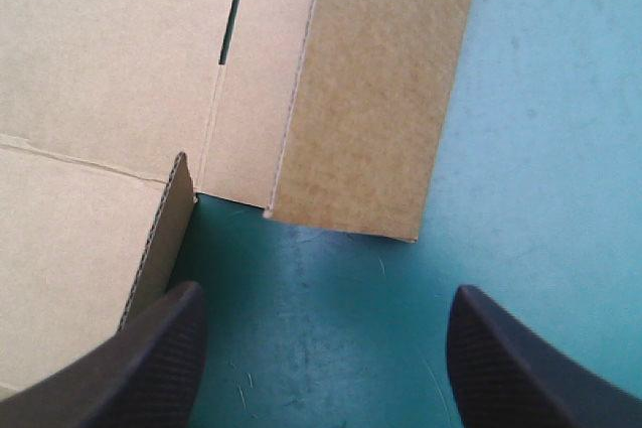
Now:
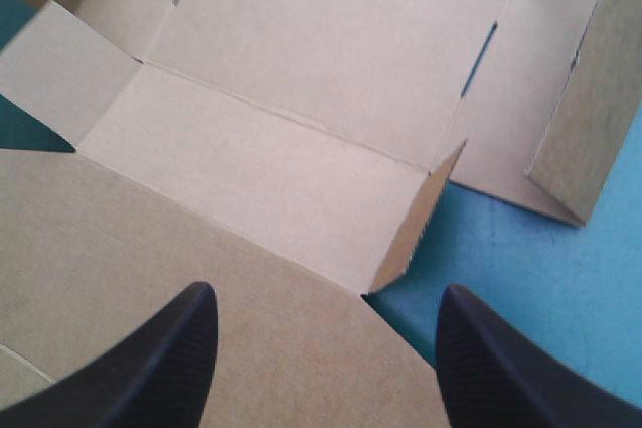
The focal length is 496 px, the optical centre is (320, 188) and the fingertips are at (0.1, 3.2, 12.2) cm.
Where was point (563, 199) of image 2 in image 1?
[363, 226]
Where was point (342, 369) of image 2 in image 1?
out of view
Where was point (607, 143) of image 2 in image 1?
[421, 113]
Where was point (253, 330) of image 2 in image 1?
out of view
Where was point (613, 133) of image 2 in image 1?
[428, 95]
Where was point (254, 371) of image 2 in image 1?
out of view
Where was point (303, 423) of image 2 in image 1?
out of view
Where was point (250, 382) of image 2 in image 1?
out of view
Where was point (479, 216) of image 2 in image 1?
[278, 246]
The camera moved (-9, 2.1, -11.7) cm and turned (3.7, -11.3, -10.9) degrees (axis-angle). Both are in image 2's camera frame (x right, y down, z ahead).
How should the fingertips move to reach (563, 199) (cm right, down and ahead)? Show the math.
In image 1: (363, 226)
Lens distortion: small
Corrected for the turn = (363, 226) rotated by (-3.7, 11.3, 10.9) degrees = (453, 278)
Disparity in x = 453 - 563 = -110 px
Pixels from centre = 453 - 320 = 133 px
Depth = (focal length × move right - pixels from centre × move ahead) / disparity = (496 × (-9) - 133 × (-11.7)) / (-110) = (-4464 - (-1556.1)) / (-110) = -2907.9 / (-110) = 26.4 cm
Right of the camera = (x - centre x) × depth / focal length = (563 - 320) × 26.4 / 496 = 12.9 cm
Down from the camera = (y - centre y) × depth / focal length = (199 - 188) × 26.4 / 496 = 0.6 cm
From the fingertips = (right, down, depth) - fingertips = (12.9, 0.6, 26.4) - (0.1, 3.2, 12.2) = (12.8, -2.6, 14.2) cm
If I closed now, would that point be between the fingertips? no
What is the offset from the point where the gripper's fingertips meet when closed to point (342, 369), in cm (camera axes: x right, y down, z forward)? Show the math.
In image 1: out of view, so can't triangulate
Depth by eye ≈ 33.1 cm
Right of the camera = (x - centre x) × depth / focal length = (342 - 320) × 33.1 / 496 = 1.5 cm
Down from the camera = (y - centre y) × depth / focal length = (369 - 188) × 33.1 / 496 = 12.1 cm
From the fingertips = (right, down, depth) - fingertips = (1.5, 12.1, 33.1) - (0.1, 3.2, 12.2) = (1.4, 8.9, 20.9) cm
If I closed now, would that point be between the fingertips? no
